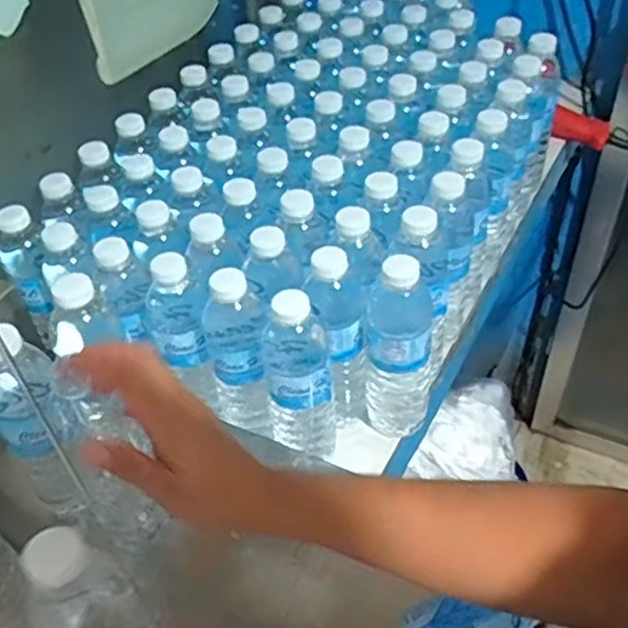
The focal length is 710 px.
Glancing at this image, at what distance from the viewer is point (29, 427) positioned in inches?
21.17

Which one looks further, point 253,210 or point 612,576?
point 253,210

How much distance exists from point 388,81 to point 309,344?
37.8cm

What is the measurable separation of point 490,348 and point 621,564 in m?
1.34

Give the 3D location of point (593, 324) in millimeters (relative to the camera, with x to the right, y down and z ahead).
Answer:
(732, 30, 1879)

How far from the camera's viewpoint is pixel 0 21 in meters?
0.70

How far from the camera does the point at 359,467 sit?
0.72 meters

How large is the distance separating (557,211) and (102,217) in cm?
92.7

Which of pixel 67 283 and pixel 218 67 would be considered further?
pixel 218 67

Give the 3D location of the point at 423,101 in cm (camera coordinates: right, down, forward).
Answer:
(12.7, -24.5, 84.9)

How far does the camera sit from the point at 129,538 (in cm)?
60.0

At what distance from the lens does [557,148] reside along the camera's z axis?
1.09 metres

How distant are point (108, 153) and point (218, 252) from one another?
19.8 cm

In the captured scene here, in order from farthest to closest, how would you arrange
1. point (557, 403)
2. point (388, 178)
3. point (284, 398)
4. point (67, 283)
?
point (557, 403) > point (388, 178) > point (284, 398) > point (67, 283)

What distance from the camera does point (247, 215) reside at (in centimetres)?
72.0

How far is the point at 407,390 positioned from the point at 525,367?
101.3 cm

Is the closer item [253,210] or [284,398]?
[284,398]

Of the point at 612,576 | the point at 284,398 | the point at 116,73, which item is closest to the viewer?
the point at 612,576

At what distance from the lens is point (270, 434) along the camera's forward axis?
69.3 cm

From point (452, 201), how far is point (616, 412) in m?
1.39

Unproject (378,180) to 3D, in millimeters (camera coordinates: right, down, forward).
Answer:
(62, -127, 695)

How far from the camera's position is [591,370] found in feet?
5.95

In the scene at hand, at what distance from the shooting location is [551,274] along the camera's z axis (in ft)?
4.70
